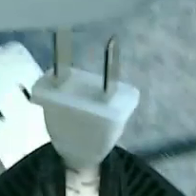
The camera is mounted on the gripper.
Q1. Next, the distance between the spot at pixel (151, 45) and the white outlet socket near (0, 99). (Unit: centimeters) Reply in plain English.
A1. Straight line: 7 cm.

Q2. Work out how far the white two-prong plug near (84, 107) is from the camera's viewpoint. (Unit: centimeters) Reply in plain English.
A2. Roughly 10 cm.

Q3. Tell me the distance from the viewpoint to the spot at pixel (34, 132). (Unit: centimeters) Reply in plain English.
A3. About 16 cm from the camera.

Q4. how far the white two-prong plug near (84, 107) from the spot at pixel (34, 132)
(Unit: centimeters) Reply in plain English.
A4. 6 cm

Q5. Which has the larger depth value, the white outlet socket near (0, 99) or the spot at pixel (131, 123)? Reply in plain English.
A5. It would be the spot at pixel (131, 123).

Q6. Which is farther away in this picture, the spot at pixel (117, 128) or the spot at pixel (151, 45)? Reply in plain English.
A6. It would be the spot at pixel (151, 45).

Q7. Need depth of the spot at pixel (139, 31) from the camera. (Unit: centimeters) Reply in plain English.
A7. Approximately 18 cm.

